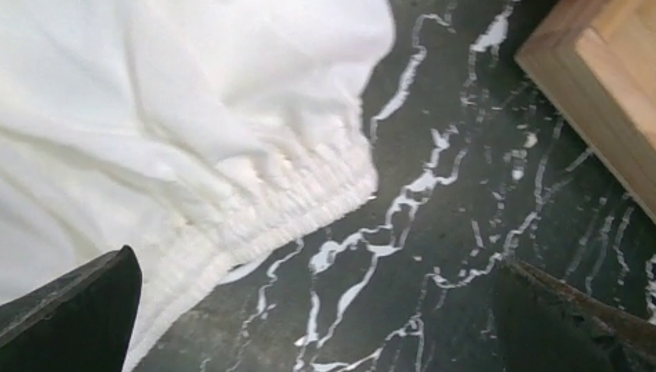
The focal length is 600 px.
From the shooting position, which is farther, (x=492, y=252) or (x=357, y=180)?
(x=492, y=252)

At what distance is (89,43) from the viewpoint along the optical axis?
0.820 ft

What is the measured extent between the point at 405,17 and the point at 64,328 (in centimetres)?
27.3

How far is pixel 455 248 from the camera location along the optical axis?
0.36m

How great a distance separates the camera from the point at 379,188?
13.36 inches

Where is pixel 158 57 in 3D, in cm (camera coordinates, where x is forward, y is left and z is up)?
(25.6, 7.3, 5.5)

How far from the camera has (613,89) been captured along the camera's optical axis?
317 millimetres

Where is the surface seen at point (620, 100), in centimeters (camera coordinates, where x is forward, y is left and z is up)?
(32.0, -15.7, 4.6)

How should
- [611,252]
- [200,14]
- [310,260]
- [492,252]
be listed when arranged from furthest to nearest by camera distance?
[611,252] → [492,252] → [310,260] → [200,14]

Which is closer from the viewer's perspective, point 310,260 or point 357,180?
point 357,180

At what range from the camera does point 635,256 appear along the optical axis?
401 millimetres

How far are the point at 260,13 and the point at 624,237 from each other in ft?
0.92

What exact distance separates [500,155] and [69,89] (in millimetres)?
242

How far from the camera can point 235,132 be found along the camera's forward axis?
270 mm

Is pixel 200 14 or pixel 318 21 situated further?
pixel 318 21

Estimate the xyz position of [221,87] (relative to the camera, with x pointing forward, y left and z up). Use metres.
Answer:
(0.274, 0.049, 0.045)

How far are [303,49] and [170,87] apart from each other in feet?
0.22

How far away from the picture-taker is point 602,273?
0.39m

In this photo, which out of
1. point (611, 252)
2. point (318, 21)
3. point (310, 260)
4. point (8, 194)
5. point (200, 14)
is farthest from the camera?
point (611, 252)

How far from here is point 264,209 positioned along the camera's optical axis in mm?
293

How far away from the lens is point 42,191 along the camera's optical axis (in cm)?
24.4

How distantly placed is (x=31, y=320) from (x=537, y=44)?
0.31 metres

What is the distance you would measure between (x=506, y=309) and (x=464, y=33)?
0.792 feet
